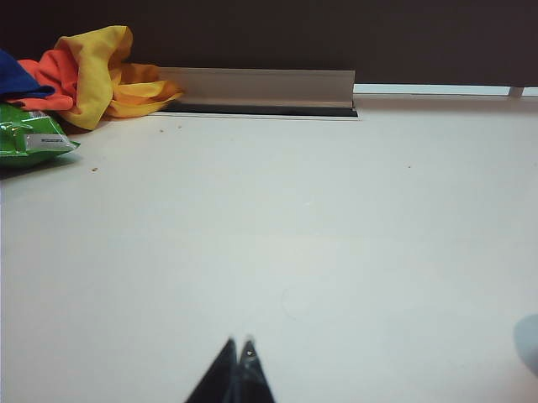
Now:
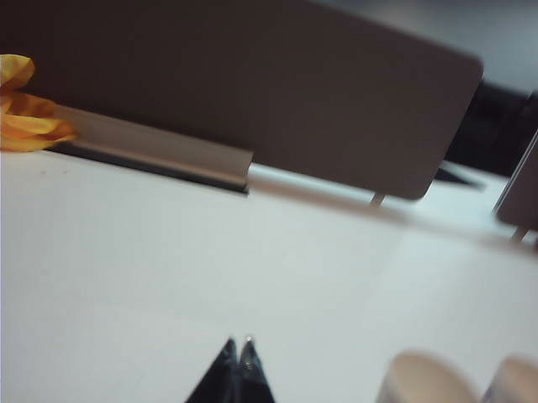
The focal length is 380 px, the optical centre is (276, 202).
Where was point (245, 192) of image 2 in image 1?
[354, 115]
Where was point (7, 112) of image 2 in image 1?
[119, 83]
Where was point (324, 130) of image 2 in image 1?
[437, 24]
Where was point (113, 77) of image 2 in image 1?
[203, 25]
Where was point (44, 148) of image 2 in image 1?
[158, 109]
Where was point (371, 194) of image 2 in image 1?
[506, 88]
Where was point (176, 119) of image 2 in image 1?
[269, 54]
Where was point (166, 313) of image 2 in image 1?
[292, 241]
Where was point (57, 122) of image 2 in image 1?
[163, 83]
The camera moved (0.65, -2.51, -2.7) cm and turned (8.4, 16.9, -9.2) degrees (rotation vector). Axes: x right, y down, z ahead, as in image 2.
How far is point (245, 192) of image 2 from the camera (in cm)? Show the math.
In image 1: (354, 115)
Lens distortion: small
With the camera's turn undone = (354, 115) rotated by (-8.4, -16.9, 9.2) degrees = (249, 178)
Disparity in y = 178 - 192 = -14 px
Pixels from centre = 178 - 202 = -24 px
Depth = (focal length * move down - pixels from centre * move ahead) / disparity = (380 * (-2.51) - (-24) * (-2.7)) / (-14) = (-953.8 - 64.8) / (-14) = -1018.6 / (-14) = 72.8 cm
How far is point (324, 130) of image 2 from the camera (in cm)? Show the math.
In image 1: (437, 24)
Lens distortion: small
With the camera's turn undone = (437, 24) rotated by (-8.4, -16.9, 9.2) degrees = (330, 115)
Disparity in y = 115 - 130 = -15 px
Pixels from centre = 115 - 202 = -87 px
Depth = (focal length * move down - pixels from centre * move ahead) / disparity = (380 * (-2.51) - (-87) * (-2.7)) / (-15) = (-953.8 - 234.9) / (-15) = -1188.7 / (-15) = 79.2 cm
